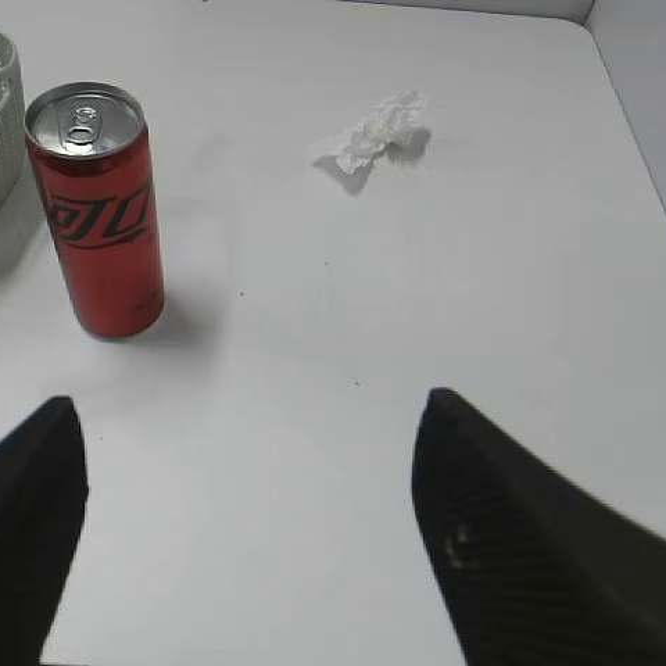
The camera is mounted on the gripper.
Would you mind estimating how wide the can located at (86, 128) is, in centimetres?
about 5 centimetres

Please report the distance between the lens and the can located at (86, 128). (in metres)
about 0.30 metres

